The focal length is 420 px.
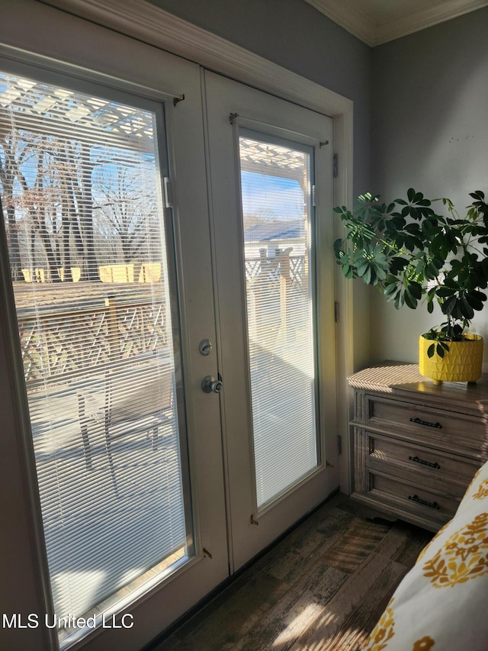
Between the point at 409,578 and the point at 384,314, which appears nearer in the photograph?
the point at 409,578

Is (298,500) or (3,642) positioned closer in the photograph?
(3,642)

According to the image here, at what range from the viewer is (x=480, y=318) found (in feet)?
6.70

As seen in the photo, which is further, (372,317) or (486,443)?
(372,317)

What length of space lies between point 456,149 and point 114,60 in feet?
5.33

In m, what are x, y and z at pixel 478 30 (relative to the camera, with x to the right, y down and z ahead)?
(1.07, -1.34, 1.93)

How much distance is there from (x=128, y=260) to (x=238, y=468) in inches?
38.5

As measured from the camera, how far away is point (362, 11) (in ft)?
6.66

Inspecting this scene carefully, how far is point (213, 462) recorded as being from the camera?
65.5 inches

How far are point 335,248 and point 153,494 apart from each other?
55.1 inches

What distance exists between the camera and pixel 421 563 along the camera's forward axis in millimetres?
808

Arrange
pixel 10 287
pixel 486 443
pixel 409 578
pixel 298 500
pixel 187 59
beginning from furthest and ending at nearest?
1. pixel 298 500
2. pixel 486 443
3. pixel 187 59
4. pixel 10 287
5. pixel 409 578

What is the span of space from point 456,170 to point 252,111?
3.53 ft

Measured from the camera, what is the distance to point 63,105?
1.15 metres

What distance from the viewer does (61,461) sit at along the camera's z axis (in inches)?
47.7

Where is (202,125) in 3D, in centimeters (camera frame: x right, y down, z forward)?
(-15, -71, 151)

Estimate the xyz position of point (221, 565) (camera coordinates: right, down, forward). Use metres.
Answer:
(-0.09, 0.98, 1.73)

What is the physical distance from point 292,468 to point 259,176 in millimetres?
1366

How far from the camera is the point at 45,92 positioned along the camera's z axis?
111 centimetres

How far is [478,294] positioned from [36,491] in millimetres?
1740

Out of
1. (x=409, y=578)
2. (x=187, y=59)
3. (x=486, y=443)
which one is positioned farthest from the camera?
(x=486, y=443)

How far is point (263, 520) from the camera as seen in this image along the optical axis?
193 centimetres

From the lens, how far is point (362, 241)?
1.98 metres
